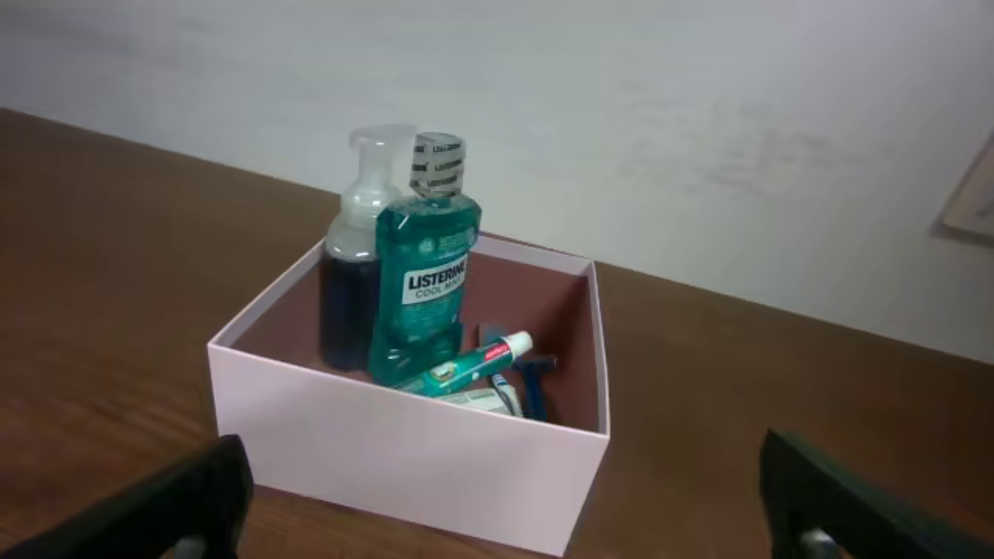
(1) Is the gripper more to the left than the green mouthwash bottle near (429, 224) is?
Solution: no
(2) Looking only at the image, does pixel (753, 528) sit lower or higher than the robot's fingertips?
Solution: lower
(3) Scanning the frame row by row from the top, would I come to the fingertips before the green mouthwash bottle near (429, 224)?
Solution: no
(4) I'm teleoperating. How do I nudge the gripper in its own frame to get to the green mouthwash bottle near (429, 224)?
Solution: left: 1.6 inches, down: 1.1 inches and forward: 8.7 inches
